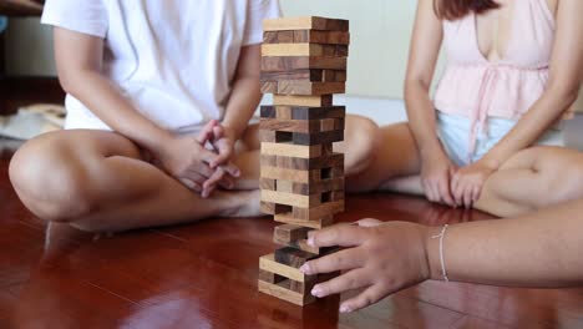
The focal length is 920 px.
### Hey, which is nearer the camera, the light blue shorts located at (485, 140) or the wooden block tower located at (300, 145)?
The wooden block tower.

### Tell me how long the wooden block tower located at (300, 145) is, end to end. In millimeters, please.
Looks like 349 millimeters.

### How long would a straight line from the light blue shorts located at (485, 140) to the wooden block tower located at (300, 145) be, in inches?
Straight line: 27.0 inches.

